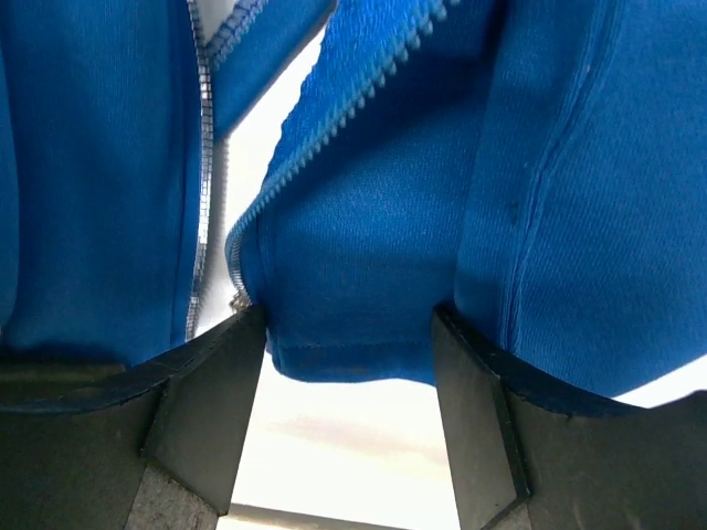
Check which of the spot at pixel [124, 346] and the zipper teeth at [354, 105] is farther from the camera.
The spot at pixel [124, 346].
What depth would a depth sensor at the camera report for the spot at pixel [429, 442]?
Around 17.1 cm.
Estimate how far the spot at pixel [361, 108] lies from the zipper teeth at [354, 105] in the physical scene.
Around 0.4 cm.
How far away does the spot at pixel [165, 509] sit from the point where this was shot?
Around 7.8 cm.
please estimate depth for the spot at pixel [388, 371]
Around 15.2 cm.
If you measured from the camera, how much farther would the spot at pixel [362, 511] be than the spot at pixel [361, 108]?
Around 7.8 cm.
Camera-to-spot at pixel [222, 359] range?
Around 10.5 cm.
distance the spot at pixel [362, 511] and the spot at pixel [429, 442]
Around 4.8 cm.
